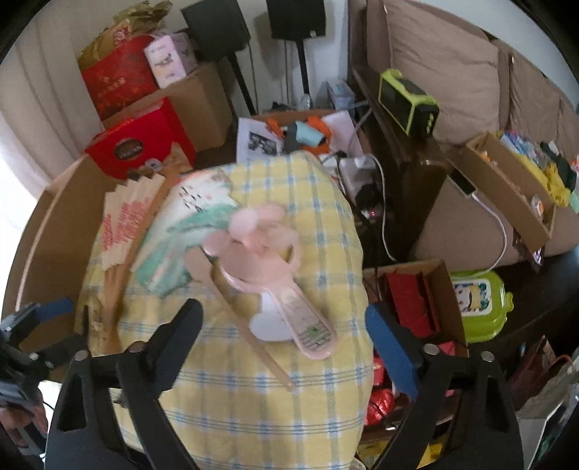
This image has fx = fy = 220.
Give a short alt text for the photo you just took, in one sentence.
A robot gripper reaches over a cluttered table covered with a checked cloth, with boxes and a sofa around it.
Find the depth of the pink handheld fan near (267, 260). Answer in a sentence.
It's roughly 217 mm from the lens.
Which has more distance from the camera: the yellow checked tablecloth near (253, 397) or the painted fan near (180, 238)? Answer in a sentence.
The painted fan, it's more distant.
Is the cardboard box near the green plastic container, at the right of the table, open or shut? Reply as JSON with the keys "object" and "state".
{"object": "cardboard box", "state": "open"}
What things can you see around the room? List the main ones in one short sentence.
I can see a pink item with a long handle, a wooden spoon, fans, a checked tablecloth, cardboard boxes, red packages, a green container, cables and a sofa with cushions.
